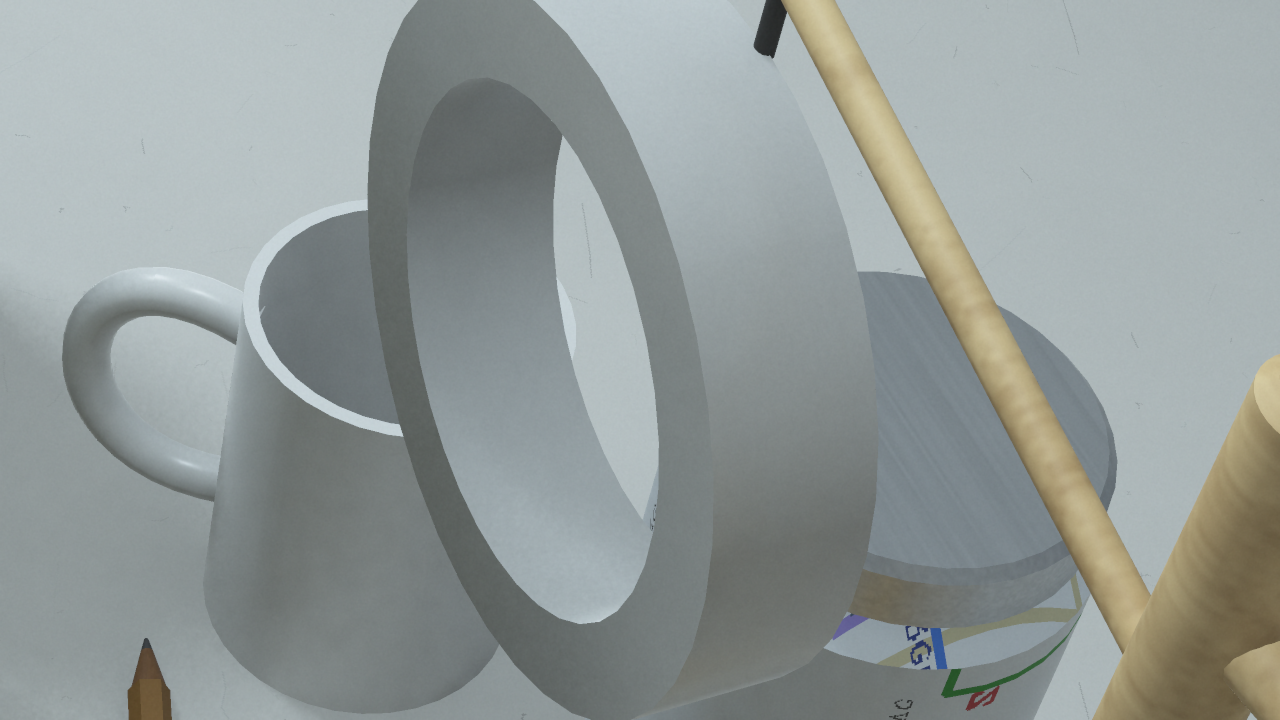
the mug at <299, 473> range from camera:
24 inches
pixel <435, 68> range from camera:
17 inches
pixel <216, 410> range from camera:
27 inches
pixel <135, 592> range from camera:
26 inches
